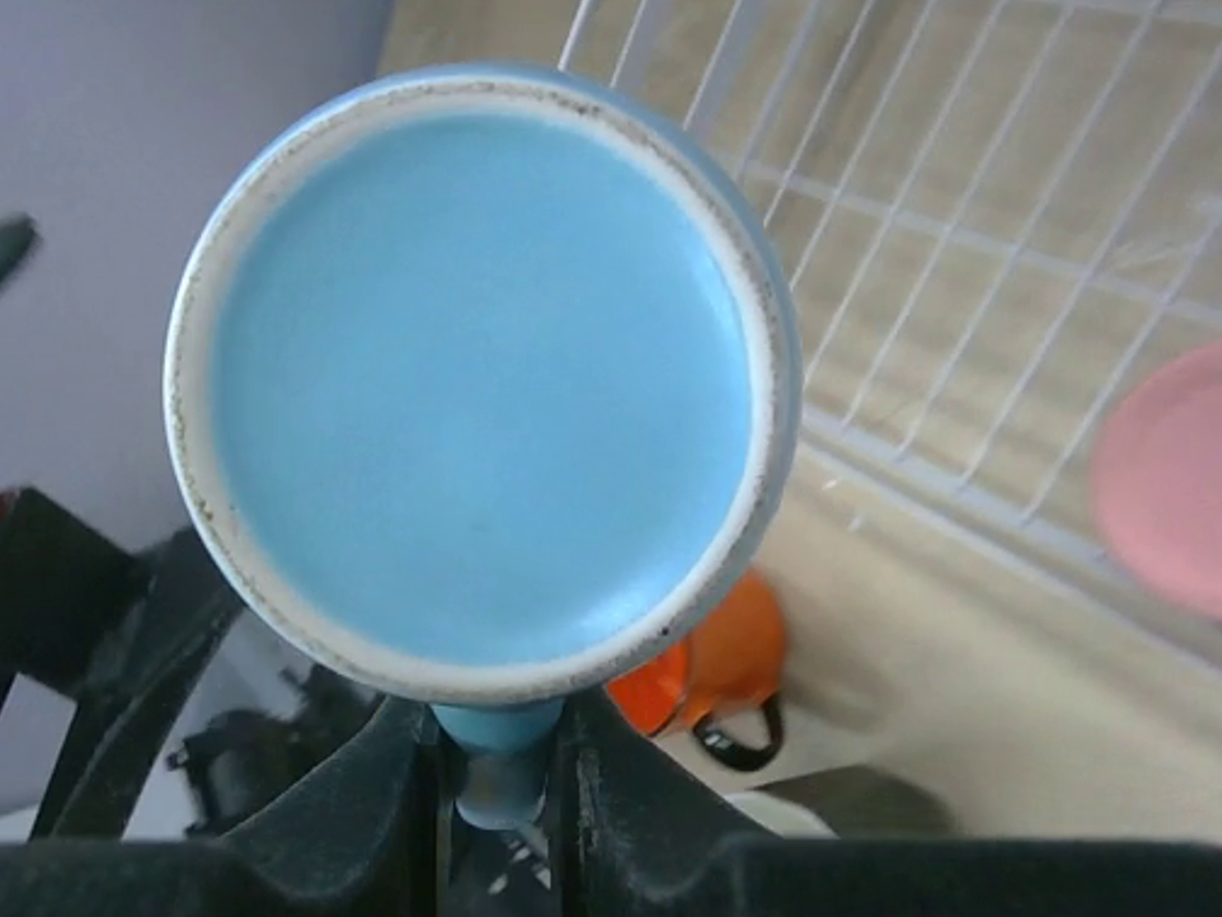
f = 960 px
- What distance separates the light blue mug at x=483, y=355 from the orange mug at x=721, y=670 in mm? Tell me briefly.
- Somewhere around 347 mm.
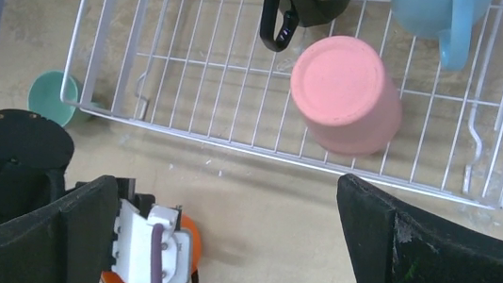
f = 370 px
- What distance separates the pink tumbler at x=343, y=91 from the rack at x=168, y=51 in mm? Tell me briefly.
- Somewhere around 321 mm.
